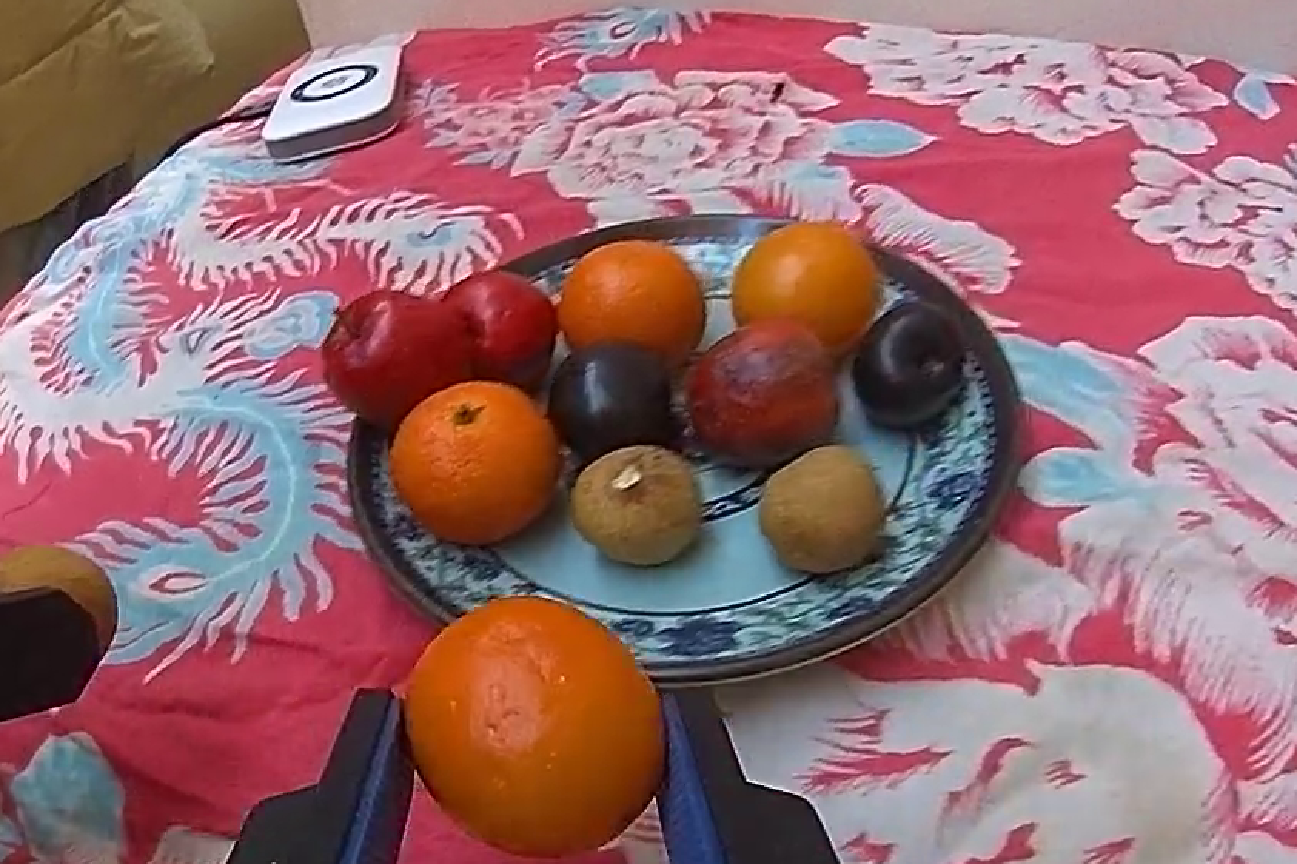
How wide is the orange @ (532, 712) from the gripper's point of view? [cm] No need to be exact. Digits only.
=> 3
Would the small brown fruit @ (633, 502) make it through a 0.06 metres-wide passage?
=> yep
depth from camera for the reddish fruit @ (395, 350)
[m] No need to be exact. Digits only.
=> 0.20
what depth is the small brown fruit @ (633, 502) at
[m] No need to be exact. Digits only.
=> 0.18
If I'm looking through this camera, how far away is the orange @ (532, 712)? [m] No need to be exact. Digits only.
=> 0.10
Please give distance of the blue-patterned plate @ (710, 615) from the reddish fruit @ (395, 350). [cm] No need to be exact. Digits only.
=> 8
